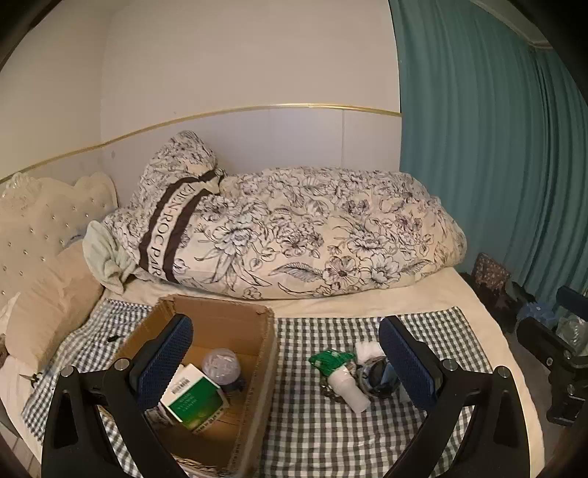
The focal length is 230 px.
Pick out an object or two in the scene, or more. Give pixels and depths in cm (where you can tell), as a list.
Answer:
- box (235, 353)
- checked cloth (312, 423): 30.8 cm

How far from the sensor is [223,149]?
3.864ft

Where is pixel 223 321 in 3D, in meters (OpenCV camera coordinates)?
(-0.116, 0.131, 0.404)

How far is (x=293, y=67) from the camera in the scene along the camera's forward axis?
918mm

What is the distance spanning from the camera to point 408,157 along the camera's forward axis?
109.8cm

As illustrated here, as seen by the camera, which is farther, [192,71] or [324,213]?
[192,71]

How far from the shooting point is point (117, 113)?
1.07 m

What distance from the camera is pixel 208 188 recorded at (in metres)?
0.74

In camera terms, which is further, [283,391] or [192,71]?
[192,71]

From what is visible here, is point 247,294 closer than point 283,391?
No

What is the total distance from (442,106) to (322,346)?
1.45 meters

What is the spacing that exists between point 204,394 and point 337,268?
0.43 m

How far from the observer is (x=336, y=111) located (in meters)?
1.02

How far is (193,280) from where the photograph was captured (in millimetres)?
570

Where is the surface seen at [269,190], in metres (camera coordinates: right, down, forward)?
(-0.049, -0.201, 0.714)

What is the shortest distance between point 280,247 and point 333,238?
0.15m

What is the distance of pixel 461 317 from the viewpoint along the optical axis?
442mm

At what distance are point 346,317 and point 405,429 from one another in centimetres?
31.8
